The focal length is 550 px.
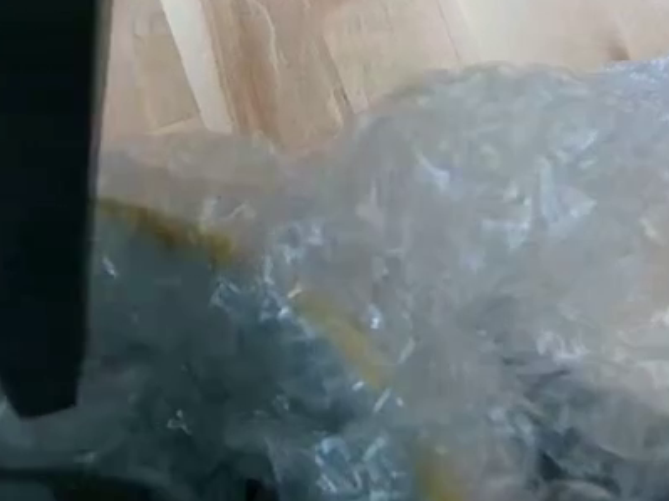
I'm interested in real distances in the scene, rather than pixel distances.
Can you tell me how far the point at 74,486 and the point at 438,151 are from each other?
0.140 m

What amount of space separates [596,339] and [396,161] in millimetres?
75

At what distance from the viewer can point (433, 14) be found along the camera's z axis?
175 millimetres

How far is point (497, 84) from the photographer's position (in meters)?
0.170

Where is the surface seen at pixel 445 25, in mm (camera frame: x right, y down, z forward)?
(35, -72, 175)

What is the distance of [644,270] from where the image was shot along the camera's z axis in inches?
6.06

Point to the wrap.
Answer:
(332,347)

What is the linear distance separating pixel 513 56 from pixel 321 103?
0.063 m

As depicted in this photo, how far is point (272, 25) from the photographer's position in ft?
0.565

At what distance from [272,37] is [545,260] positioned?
107mm

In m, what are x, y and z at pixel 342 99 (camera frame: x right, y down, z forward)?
(0.002, -0.047, 0.170)

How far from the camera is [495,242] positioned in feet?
0.501

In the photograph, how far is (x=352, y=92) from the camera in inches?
6.70

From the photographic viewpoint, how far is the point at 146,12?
17.4 centimetres

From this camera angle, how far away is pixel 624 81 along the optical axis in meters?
0.172
